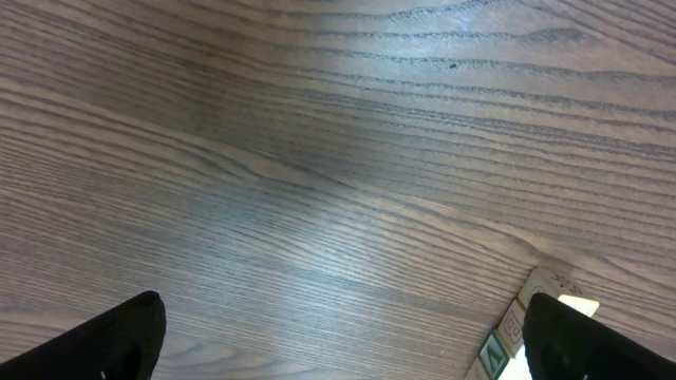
Question: Does the block seen at (545, 281) lie on the left-hand or right-hand side of the gripper?
Answer: I'm going with right.

Question: how far forward must the claw go to be level with the block seen at (545, 281)
Answer: Around 11.2 cm to go.

